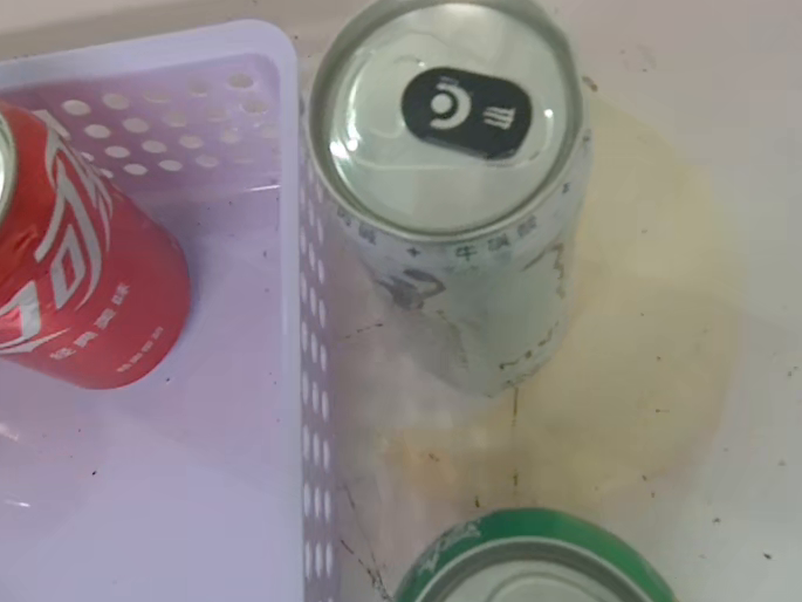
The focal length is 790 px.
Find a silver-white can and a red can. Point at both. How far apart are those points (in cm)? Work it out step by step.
Silver-white can: pixel (450, 135), depth ≈ 15.2 cm
Red can: pixel (5, 247), depth ≈ 20.8 cm
Difference across the image ≈ 11.1 cm
Depth difference = 20.8 − 15.2 = 5.6 cm
Total distance = √(difference across the image² + depth difference²) = √(11.1² + 5.6²) = 12.4 cm
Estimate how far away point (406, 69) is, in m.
0.158
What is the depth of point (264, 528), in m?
0.274
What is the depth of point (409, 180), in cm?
15.1
